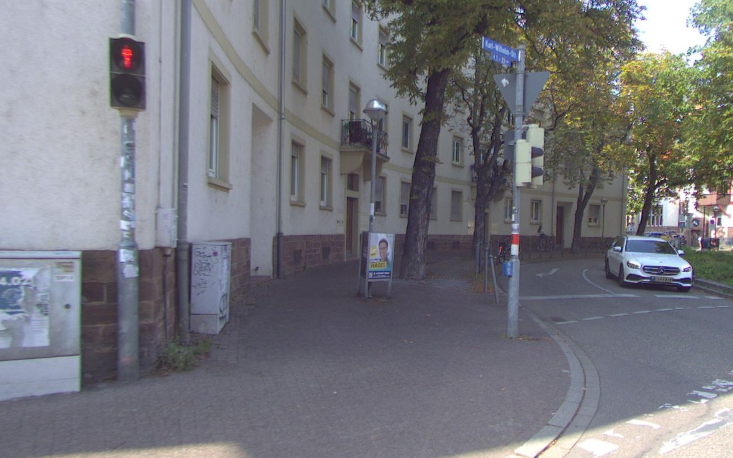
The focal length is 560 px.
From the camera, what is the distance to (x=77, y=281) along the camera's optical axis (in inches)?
182

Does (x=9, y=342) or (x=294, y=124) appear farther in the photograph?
(x=294, y=124)

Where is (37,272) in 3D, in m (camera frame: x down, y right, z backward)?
(0.32, -2.52, -4.53)

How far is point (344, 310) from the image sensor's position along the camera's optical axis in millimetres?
9045

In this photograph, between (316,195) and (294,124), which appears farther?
(316,195)

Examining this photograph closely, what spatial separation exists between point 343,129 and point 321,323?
1317 cm

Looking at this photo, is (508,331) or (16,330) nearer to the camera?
(16,330)

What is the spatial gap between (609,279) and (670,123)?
57.6 ft

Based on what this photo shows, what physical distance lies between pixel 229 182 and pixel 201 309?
2776mm

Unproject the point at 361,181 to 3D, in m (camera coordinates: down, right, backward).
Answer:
(-1.78, -0.17, -22.15)

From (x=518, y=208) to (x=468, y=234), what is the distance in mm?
6082

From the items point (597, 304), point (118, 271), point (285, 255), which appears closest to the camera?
point (118, 271)

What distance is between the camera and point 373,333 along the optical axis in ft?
24.6

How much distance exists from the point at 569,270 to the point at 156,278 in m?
17.9

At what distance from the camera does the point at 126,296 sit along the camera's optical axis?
4947 mm

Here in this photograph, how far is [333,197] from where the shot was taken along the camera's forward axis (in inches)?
757

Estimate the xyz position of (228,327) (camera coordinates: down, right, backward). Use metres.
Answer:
(1.17, -1.69, -7.06)

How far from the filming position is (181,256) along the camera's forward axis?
242 inches

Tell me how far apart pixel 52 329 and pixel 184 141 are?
2799 mm

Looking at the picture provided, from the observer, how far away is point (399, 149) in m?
26.0

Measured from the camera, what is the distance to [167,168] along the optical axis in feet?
19.1

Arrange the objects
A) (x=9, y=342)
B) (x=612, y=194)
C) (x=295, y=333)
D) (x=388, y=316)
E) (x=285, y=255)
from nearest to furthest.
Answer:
(x=9, y=342) < (x=295, y=333) < (x=388, y=316) < (x=285, y=255) < (x=612, y=194)

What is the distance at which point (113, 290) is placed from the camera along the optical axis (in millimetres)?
5062
